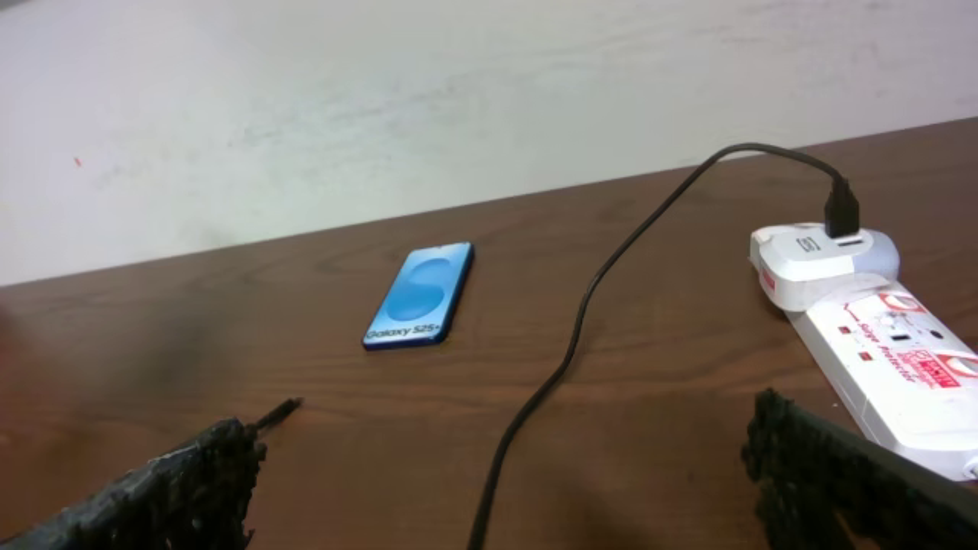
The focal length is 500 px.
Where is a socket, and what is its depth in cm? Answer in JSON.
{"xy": [896, 350], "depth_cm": 25.3}
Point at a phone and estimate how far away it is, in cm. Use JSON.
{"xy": [419, 298], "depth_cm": 44.7}
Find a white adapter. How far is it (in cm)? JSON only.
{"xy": [803, 255], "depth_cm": 29.4}
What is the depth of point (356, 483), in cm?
30.4
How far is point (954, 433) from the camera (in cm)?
21.2
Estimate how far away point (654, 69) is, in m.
0.518
